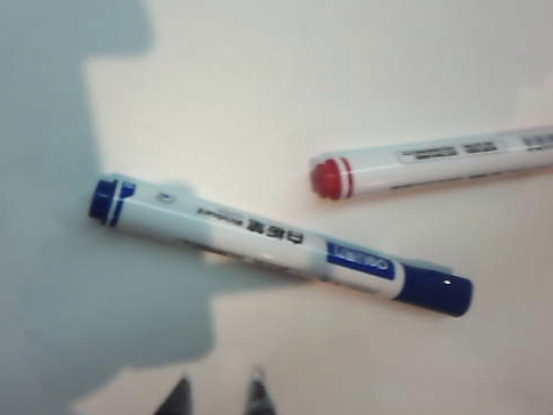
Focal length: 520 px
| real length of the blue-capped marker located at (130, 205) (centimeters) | 14.4 |
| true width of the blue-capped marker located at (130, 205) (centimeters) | 1.6 |
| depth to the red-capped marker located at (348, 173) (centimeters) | 17.9 |
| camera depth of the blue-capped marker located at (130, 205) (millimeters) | 160 |
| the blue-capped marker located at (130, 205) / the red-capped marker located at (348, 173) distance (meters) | 0.074 |
